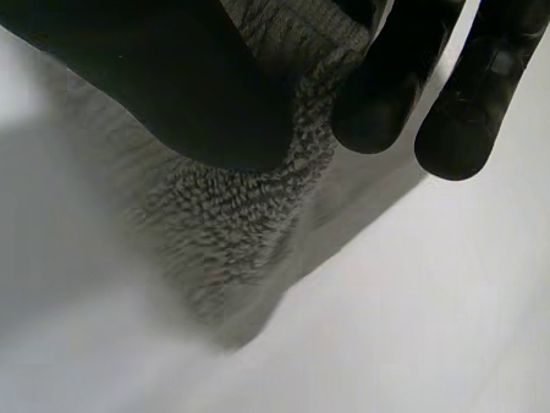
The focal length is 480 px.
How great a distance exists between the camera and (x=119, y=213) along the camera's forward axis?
8.66 inches

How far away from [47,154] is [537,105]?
1.500ft

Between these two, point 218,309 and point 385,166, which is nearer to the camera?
point 218,309

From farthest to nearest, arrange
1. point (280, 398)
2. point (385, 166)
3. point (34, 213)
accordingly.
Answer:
point (385, 166) > point (280, 398) > point (34, 213)

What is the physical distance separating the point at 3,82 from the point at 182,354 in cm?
14.2

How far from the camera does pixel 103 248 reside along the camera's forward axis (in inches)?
8.49

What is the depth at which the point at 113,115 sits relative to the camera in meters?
0.216

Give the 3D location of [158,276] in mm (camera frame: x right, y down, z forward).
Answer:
(-53, 32, 226)

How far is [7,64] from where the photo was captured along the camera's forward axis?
20.3cm

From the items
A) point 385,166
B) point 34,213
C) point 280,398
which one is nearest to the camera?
point 34,213

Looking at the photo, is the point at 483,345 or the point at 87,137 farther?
the point at 483,345

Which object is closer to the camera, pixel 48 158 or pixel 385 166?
pixel 48 158

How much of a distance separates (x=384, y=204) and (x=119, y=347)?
169 mm

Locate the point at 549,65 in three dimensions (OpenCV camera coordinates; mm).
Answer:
(316, -163, 531)

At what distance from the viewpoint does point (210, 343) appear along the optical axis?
235 mm

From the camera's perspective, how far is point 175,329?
0.228 m

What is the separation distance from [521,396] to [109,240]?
304mm

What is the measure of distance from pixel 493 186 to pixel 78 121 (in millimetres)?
304

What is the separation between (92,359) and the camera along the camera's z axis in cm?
21.2

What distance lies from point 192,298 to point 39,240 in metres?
0.071

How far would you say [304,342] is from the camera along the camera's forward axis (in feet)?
0.850

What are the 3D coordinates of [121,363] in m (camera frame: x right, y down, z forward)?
(-0.067, 0.069, 0.217)

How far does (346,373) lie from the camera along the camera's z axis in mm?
270
